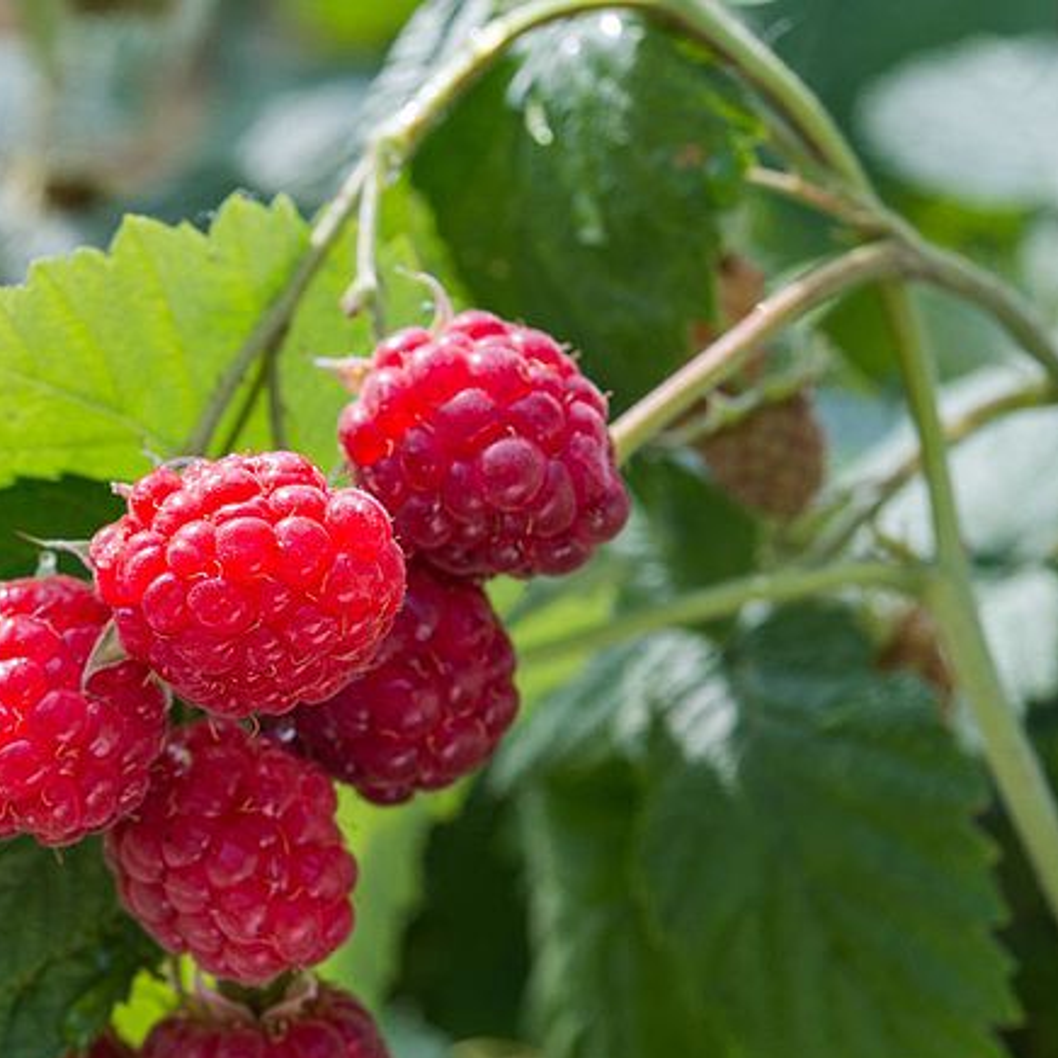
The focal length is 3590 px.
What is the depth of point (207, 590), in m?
0.250
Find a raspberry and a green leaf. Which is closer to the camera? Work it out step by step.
Raspberry: pixel (251, 581), depth ≈ 25.2 cm
Green leaf: pixel (835, 889), depth ≈ 34.8 cm
Depths: 25.2 < 34.8
Closer to the camera: raspberry
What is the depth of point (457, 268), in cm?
32.8
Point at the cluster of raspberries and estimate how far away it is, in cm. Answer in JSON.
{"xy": [268, 748], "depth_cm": 26.6}
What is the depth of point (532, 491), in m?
0.263
